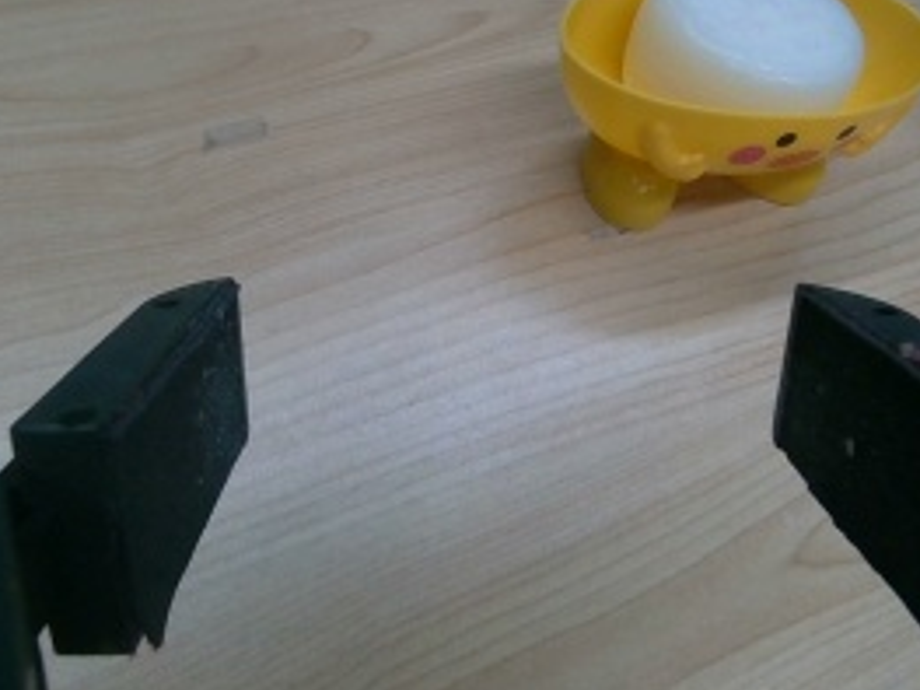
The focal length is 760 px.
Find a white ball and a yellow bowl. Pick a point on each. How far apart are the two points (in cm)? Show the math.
White ball: at (743, 43), depth ≈ 20.8 cm
Yellow bowl: at (666, 141), depth ≈ 20.9 cm
Difference across the image ≈ 3.4 cm
Depth difference = 20.9 − 20.8 = 0.1 cm
Distance = √(difference across the image² + depth difference²) = √(3.4² + 0.1²) = 3.4 cm
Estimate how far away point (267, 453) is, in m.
0.188
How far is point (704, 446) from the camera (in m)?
0.207
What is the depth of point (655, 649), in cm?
17.4
